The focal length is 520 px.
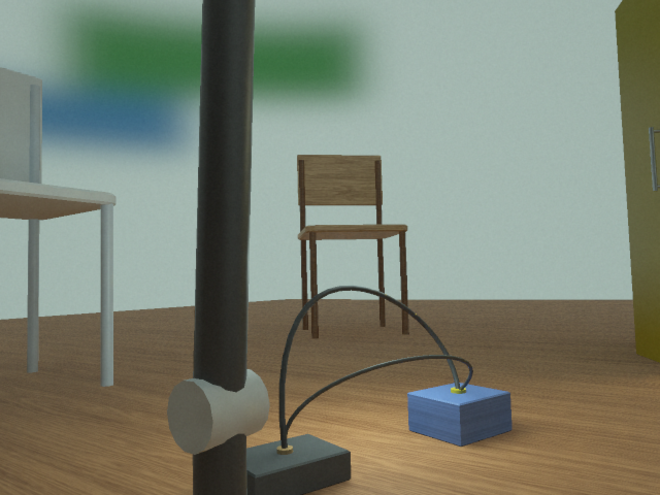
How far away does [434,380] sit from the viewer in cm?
118.3

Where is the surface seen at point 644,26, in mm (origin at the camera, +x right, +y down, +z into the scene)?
(809, -570, 1329)

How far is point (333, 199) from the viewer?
2526 mm

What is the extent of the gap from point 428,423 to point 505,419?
0.119 m

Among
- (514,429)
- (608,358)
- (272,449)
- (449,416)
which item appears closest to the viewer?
(272,449)

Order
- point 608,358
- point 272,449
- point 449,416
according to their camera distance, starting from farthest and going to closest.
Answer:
point 608,358, point 449,416, point 272,449

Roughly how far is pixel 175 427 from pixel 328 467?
23.9 centimetres

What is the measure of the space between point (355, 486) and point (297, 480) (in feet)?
0.234

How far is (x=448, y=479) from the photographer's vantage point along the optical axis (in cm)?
60.3

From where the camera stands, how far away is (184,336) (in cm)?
229.4

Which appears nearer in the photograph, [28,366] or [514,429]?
[514,429]

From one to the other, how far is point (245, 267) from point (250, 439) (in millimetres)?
444

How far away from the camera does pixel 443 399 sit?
2.445 ft

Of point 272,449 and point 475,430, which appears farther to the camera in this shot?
point 475,430

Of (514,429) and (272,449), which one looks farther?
(514,429)

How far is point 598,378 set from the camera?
1146 mm

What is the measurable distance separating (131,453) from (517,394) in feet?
2.337

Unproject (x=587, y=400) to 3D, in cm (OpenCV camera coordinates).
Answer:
(47.6, 28.3, 95.5)

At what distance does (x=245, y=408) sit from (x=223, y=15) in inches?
12.47

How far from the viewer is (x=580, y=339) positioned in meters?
1.824

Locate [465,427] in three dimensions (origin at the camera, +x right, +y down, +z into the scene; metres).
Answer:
(0.189, 0.251, 0.720)

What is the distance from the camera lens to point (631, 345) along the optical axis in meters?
1.639

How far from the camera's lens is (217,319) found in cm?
40.9
